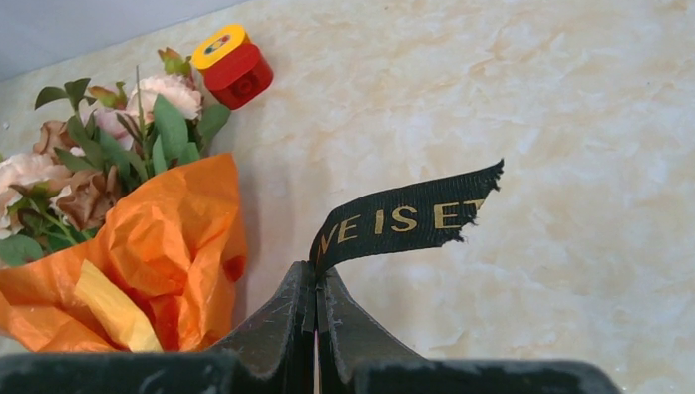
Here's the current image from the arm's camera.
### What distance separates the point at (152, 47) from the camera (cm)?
52.0 centimeters

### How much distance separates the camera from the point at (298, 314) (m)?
0.095 meters

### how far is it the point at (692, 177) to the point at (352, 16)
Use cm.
31.5 centimeters

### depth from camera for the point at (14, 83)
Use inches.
22.8 inches

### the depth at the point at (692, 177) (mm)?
285 millimeters

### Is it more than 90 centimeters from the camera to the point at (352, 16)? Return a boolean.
False

